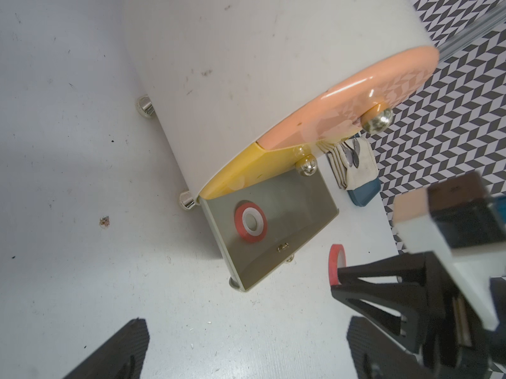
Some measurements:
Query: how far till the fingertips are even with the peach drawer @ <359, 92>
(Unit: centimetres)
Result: 6.2 cm ahead.
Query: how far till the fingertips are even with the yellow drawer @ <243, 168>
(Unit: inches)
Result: It's 3.3 in.
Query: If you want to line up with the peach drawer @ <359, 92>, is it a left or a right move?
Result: Right, I think.
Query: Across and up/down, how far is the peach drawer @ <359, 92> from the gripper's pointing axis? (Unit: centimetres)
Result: You'd move 6.8 cm right and 8.4 cm up.
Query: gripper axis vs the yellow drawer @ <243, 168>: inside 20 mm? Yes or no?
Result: No
